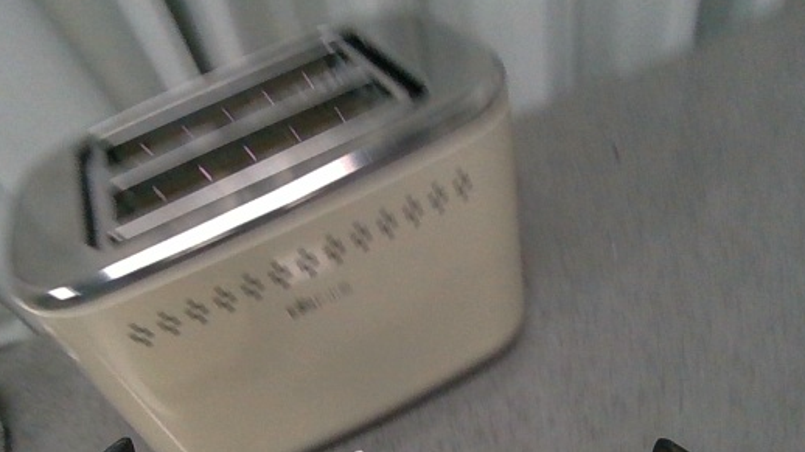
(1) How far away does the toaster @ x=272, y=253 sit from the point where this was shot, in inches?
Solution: ~10.4 in
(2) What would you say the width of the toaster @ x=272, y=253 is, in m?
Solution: ~0.224 m
